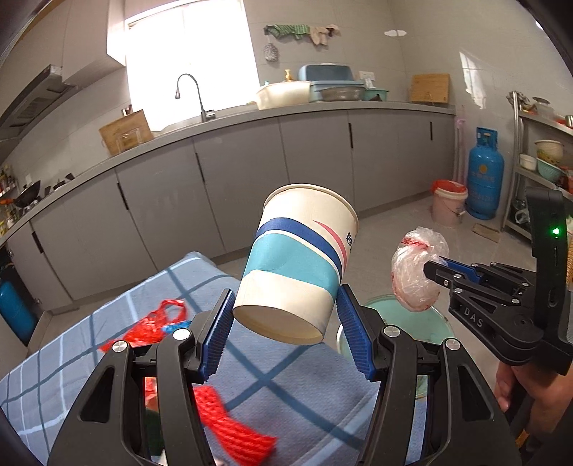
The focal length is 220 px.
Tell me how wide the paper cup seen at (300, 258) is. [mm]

54 millimetres or so.

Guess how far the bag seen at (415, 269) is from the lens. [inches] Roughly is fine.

I'd say 8 inches.

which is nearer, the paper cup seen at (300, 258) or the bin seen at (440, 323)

The paper cup sits closer.

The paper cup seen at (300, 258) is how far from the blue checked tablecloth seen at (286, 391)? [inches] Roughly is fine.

7 inches or so.

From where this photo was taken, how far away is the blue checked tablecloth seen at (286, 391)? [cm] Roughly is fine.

19 centimetres from the camera.

